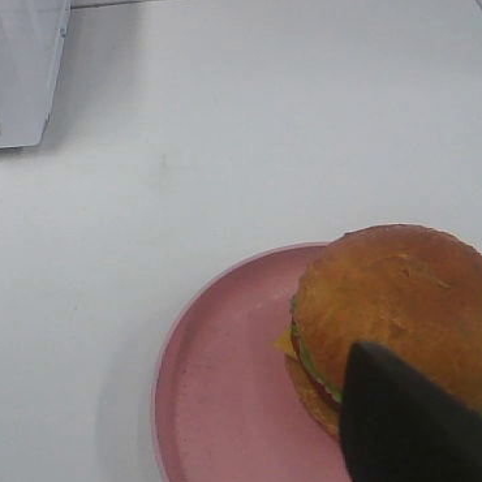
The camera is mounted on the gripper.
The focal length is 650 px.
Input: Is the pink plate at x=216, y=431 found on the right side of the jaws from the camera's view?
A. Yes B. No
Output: A.
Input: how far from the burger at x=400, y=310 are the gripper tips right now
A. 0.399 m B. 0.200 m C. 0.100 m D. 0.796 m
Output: B.
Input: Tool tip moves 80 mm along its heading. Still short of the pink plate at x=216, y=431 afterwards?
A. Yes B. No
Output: A.
